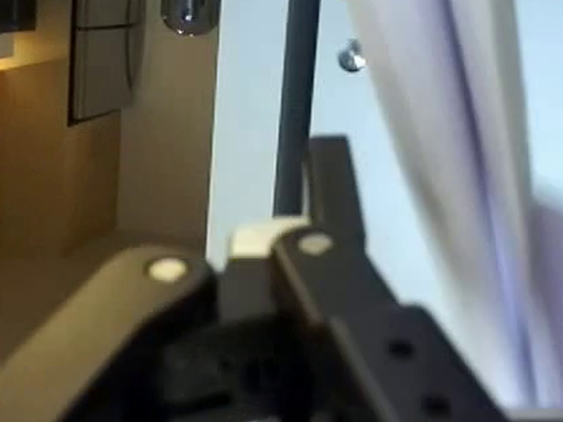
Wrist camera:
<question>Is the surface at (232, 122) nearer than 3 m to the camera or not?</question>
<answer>yep</answer>
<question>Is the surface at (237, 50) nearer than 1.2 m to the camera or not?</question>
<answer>nope</answer>
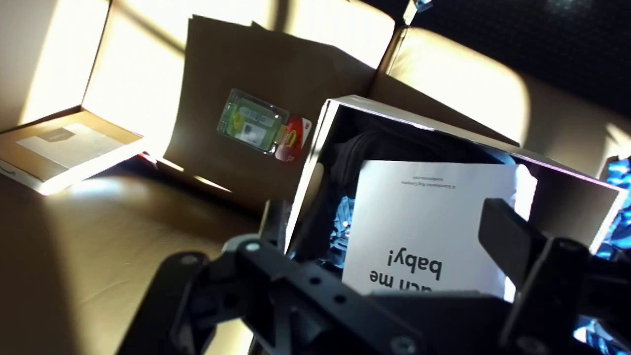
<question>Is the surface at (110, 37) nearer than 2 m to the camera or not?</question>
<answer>yep</answer>
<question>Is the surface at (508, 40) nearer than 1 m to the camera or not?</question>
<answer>yep</answer>
